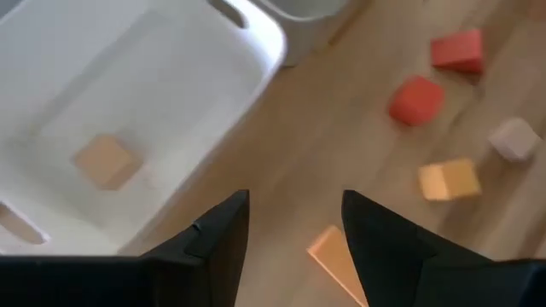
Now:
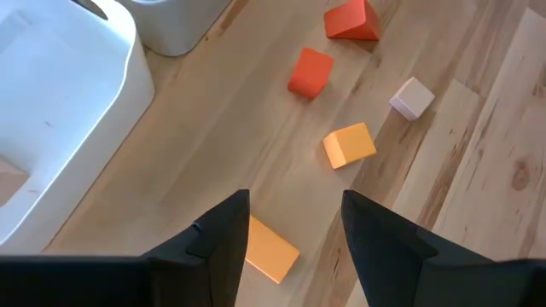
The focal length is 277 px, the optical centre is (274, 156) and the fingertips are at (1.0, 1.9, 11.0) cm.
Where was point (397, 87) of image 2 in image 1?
[498, 124]
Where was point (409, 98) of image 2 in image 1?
[515, 139]
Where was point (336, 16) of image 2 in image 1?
[444, 47]
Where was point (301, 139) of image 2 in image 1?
[397, 166]
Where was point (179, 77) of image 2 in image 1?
[285, 87]
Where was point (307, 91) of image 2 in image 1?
[411, 119]
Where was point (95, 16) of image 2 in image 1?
[230, 25]
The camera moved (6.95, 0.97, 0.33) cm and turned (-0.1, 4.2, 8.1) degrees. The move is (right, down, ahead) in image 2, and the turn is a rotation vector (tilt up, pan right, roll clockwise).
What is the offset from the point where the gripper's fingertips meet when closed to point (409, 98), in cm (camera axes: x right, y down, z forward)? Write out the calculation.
Same point in image 1: (515, 139)
Lens distortion: small
Without the rotation = (515, 139) rotated by (0.1, -4.2, -8.1) degrees = (477, 109)
Parallax in x = 477 − 409 = 68 px
Pixels from centre = 477 − 274 = 203 px
Depth = (focal length × move right − pixels from centre × move ahead) / parallax = (277 × 6.95 − 203 × 0.33) / 68 = (1925.15 − 66.99) / 68 = 1858.16 / 68 = 27.3 cm
Right of the camera ≈ 13.5 cm
Down from the camera ≈ -5.7 cm
From the fingertips = (right, down, depth) − fingertips = (13.5, -5.7, 27.3) − (1.0, 1.9, 11.0) = (12.5, -7.6, 16.3) cm
Between the fingers? no
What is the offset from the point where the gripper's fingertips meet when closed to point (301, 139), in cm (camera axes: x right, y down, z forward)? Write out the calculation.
Same point in image 1: (397, 166)
Lens distortion: small
Without the rotation = (397, 166) rotated by (0.1, -4.2, -8.1) degrees = (374, 150)
Parallax in x = 374 − 301 = 73 px
Pixels from centre = 374 − 274 = 100 px
Depth = (focal length × move right − pixels from centre × move ahead) / parallax = (277 × 6.95 − 100 × 0.33) / 73 = (1925.15 − 33) / 73 = 1892.15 / 73 = 25.9 cm
Right of the camera = (x − centre x) × depth / focal length = (301 − 274) × 25.9 / 277 = 2.5 cm
Down from the camera = (y − centre y) × depth / focal length = (139 − 156) × 25.9 / 277 = -1.6 cm
From the fingertips = (right, down, depth) − fingertips = (2.5, -1.6, 25.9) − (1.0, 1.9, 11.0) = (1.5, -3.5, 14.9) cm
Between the fingers? no
